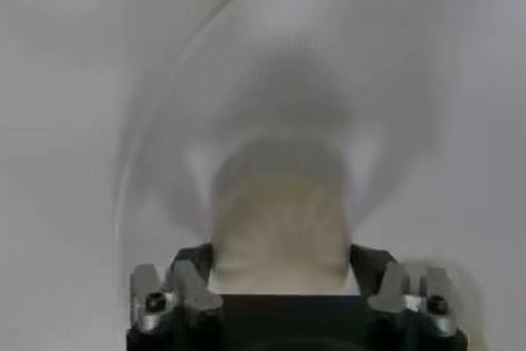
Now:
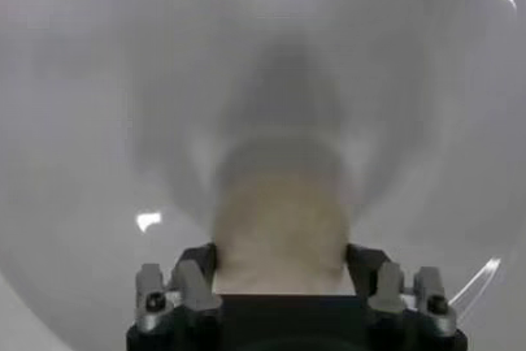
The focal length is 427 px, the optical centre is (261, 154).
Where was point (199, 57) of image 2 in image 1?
[341, 182]
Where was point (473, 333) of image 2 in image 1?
out of view
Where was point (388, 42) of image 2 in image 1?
[520, 164]
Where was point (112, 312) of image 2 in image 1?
out of view
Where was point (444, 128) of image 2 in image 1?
out of view
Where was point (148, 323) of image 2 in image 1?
on the gripper
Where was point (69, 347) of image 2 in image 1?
out of view
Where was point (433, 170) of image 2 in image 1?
out of view
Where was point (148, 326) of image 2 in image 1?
on the gripper
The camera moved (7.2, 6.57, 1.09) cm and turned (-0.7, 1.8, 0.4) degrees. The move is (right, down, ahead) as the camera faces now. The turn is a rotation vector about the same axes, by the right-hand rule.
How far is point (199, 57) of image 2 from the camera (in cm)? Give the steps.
Same point in image 1: (341, 182)
Lens distortion: small
With the camera's turn undone = (341, 182) rotated by (0.7, -1.8, -0.4) degrees = (327, 176)
Parallax in x = 327 - 199 = 128 px
Pixels from centre = 327 - 261 = 66 px
Depth = (focal length * move right - pixels from centre * move ahead) / parallax = (427 * 7.2 - 66 * 1.09) / 128 = (3074.4 - 71.94) / 128 = 3002.46 / 128 = 23.5 cm
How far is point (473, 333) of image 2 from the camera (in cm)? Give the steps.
Same point in image 1: out of view, so can't triangulate
Depth: about 26.3 cm
